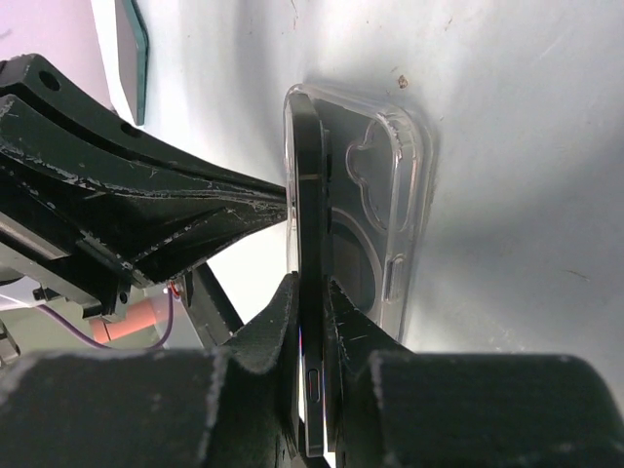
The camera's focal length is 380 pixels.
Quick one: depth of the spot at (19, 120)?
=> 12.5 cm
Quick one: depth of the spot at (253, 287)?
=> 28.4 cm
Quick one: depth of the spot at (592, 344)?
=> 9.3 cm
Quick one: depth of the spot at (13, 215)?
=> 12.9 cm
